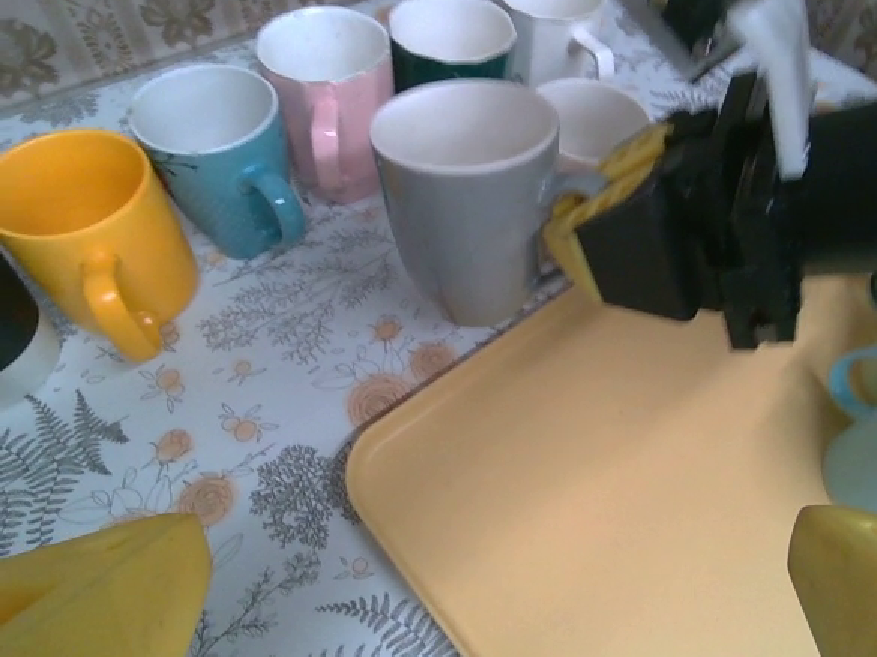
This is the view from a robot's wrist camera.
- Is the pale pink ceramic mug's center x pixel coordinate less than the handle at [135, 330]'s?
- no
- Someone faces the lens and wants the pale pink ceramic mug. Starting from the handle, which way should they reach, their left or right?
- left
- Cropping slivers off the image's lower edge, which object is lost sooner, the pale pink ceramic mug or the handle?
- the handle
